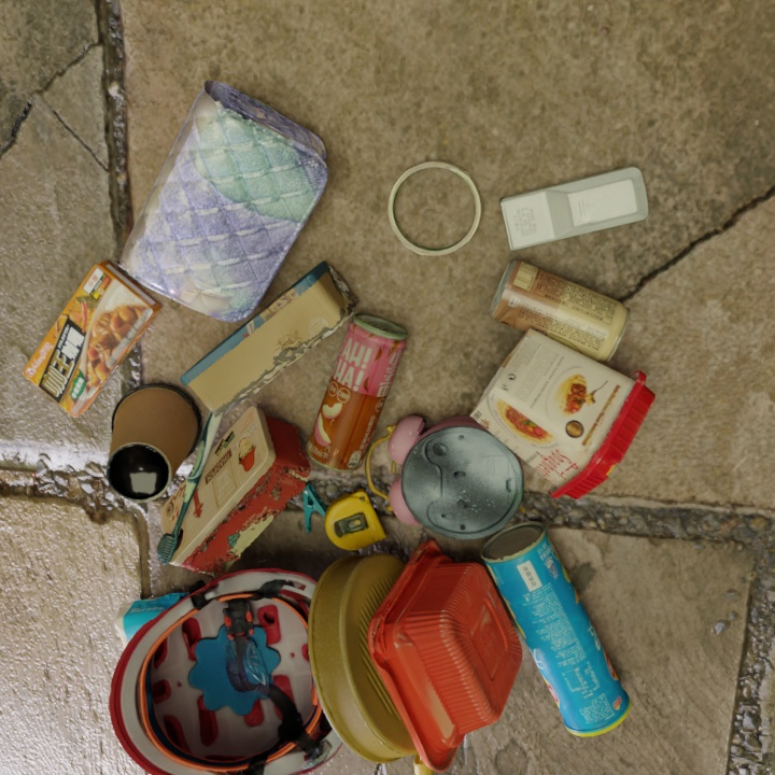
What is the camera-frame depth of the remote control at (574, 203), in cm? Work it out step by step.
Edge pixels: (504, 224), (646, 191)
True size across the line of sight: about 13.0 cm
Size in the image = sqrt((646 - 504)^2 + (224 - 191)^2) = 146 px
Focal length: about 990 px
Distance = focal length * true size / size in the image = 990 * 13.0 / 146 = 88.2 cm
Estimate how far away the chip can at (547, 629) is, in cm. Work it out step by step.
Edge pixels: (505, 528), (607, 731)
True size across the line of sight: about 22.6 cm
Size in the image = sqrt((607 - 505)^2 + (731 - 528)^2) = 227 px
Distance = focal length * true size / size in the image = 990 * 22.6 / 227 = 98.6 cm
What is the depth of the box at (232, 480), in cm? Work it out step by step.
Edge pixels: (283, 419), (206, 573)
True size across the line of sight: about 17.3 cm
Size in the image = sqrt((283 - 206)^2 + (573 - 419)^2) = 172 px
Distance = focal length * true size / size in the image = 990 * 17.3 / 172 = 99.6 cm
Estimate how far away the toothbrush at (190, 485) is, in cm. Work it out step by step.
Edge pixels: (220, 409), (161, 563)
True size across the line of sight: about 16.5 cm
Size in the image = sqrt((220 - 161)^2 + (563 - 409)^2) = 165 px
Distance = focal length * true size / size in the image = 990 * 16.5 / 165 = 99.0 cm
